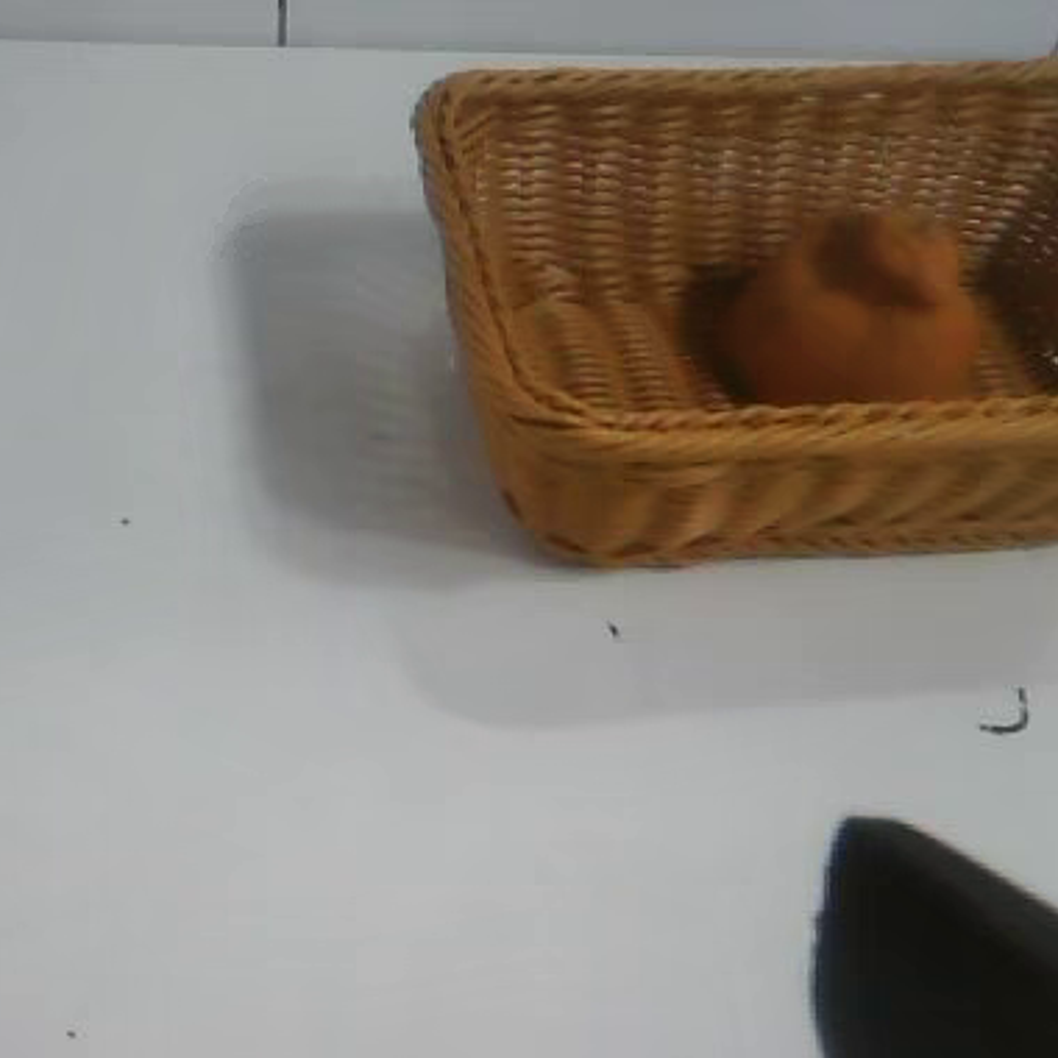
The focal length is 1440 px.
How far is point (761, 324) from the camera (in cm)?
49.8
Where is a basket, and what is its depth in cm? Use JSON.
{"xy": [803, 466], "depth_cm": 41.5}
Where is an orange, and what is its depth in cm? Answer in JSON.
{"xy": [847, 310], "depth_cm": 47.4}
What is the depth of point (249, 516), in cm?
48.5
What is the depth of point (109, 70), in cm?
65.0
